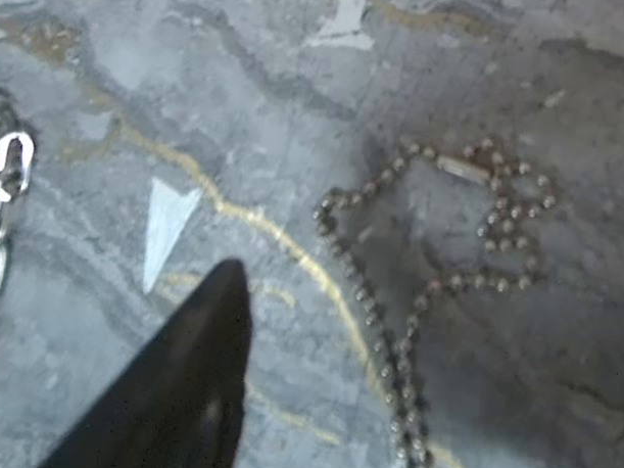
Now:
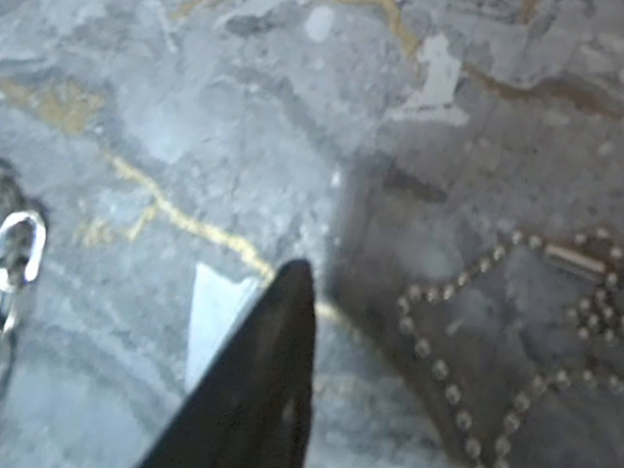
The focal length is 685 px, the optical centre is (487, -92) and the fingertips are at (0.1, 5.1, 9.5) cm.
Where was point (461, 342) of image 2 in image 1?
[370, 248]
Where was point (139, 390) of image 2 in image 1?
[107, 291]
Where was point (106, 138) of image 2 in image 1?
[81, 68]
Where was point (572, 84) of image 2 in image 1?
[461, 9]
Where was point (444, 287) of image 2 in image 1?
[354, 197]
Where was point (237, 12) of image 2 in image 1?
out of view
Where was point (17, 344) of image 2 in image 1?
[12, 248]
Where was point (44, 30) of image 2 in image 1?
out of view
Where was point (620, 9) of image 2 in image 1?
out of view
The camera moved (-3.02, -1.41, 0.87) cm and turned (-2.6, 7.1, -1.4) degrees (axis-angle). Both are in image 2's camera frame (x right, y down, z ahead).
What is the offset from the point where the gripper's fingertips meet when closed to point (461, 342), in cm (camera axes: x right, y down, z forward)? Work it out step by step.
Match in image 1: (370, 248)
Lens distortion: small
With the camera's turn undone = (370, 248) rotated by (2.6, -7.1, 1.4) degrees = (276, 216)
Parallax in x = 276 - 461 = -185 px
Pixels from centre = 276 - 487 = -211 px
Depth = (focal length · move right - pixels from centre · move ahead) / parallax = (685 · (-3.02) - (-211) · 0.87) / (-185) = (-2068.7 - (-183.57)) / (-185) = -1885.13 / (-185) = 10.2 cm
Right of the camera ≈ -0.4 cm
Down from the camera ≈ 6.0 cm
Offset = (right, down, depth) - fingertips = (-0.4, 6.0, 10.2) - (0.1, 5.1, 9.5) = (-0.5, 0.9, 0.7) cm
Would the fingertips close on that exact spot? maybe
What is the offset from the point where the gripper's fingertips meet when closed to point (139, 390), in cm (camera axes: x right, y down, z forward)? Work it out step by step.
Match in image 1: (107, 291)
Lens distortion: small
With the camera's turn undone = (107, 291) rotated by (2.6, -7.1, 1.4) degrees = (-11, 269)
Parallax in x = -11 - 139 = -150 px
Pixels from centre = -11 - 487 = -498 px
Depth = (focal length · move right - pixels from centre · move ahead) / parallax = (685 · (-3.02) - (-498) · 0.87) / (-150) = (-2068.7 - (-433.26)) / (-150) = -1635.44 / (-150) = 10.9 cm
Right of the camera ≈ -5.5 cm
Down from the camera ≈ 7.2 cm
Offset = (right, down, depth) - fingertips = (-5.5, 7.2, 10.9) - (0.1, 5.1, 9.5) = (-5.6, 2.1, 1.4) cm
Would the fingertips close on that exact spot? no
